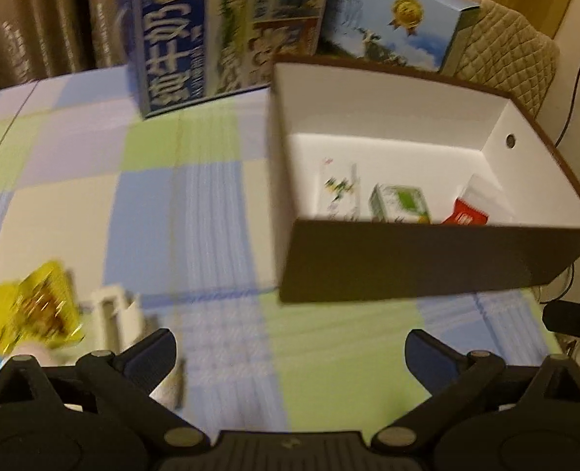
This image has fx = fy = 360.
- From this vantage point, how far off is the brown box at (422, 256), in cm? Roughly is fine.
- It's 28 cm away.
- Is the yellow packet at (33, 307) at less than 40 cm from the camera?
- yes
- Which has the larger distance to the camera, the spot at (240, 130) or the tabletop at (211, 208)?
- My answer is the spot at (240, 130).
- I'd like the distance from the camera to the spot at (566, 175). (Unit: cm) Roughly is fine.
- Maybe 34 cm.
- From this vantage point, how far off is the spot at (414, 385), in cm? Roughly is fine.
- Estimated at 29 cm.
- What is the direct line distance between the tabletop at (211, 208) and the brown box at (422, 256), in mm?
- That's roughly 216 mm.
